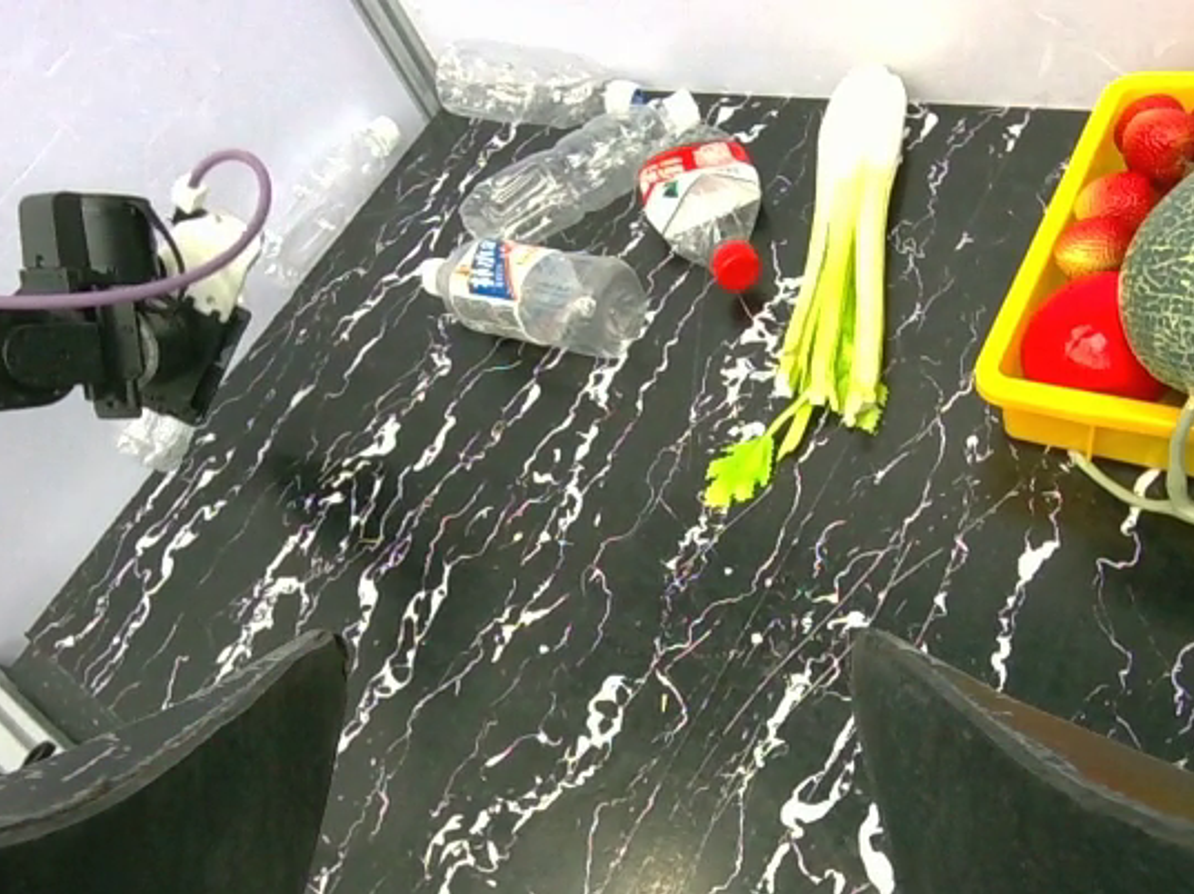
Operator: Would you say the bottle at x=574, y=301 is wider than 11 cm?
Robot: Nope
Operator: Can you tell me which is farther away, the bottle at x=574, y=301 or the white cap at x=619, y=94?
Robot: The white cap
